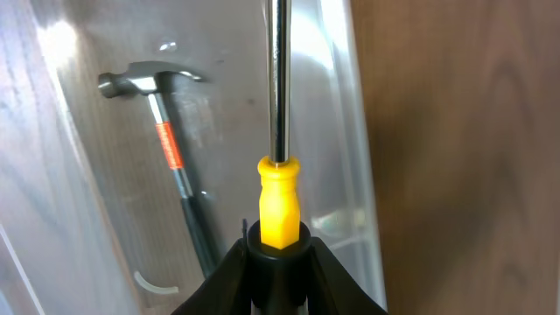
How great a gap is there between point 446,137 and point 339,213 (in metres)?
0.135

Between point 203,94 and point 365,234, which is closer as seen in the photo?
point 203,94

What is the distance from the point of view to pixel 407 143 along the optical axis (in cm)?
27.4

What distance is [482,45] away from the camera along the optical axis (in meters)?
0.276

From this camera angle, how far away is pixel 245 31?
0.220m

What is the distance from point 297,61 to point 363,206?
0.149 m

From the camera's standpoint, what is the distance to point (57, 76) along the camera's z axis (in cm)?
19.6

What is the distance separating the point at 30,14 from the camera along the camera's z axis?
186 mm

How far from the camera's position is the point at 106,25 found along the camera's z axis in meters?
0.198

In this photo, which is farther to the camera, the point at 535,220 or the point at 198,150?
the point at 535,220

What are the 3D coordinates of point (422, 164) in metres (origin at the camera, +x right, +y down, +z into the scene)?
(0.145, 0.009, 0.283)

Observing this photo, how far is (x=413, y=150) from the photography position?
0.910ft

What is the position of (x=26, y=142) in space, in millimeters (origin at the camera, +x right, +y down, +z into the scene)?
(-178, -10, 199)

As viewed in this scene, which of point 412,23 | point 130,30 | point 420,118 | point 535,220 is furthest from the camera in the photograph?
point 535,220

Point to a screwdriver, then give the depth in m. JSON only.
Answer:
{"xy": [279, 198], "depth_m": 0.077}

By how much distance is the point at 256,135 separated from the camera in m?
0.238

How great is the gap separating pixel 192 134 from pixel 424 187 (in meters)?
0.232

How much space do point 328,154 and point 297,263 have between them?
18.4 centimetres
